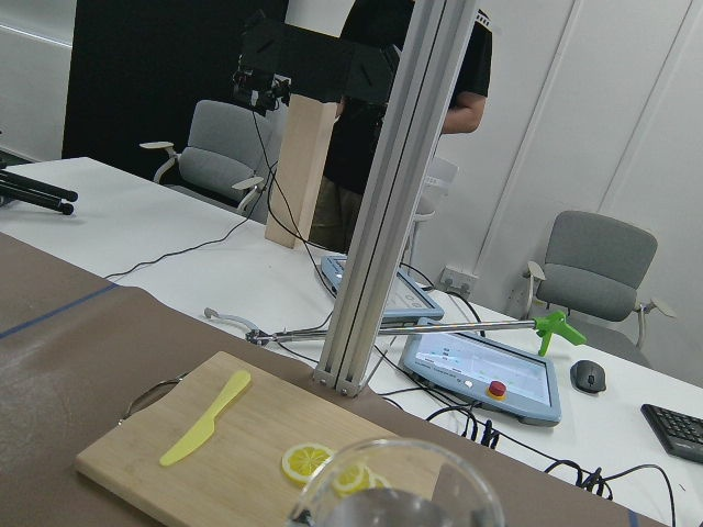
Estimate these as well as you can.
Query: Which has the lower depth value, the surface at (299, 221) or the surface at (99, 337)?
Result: The surface at (99, 337).
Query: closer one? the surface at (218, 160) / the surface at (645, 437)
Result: The surface at (645, 437).
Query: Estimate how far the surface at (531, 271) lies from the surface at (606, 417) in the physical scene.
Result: Approximately 116 cm.
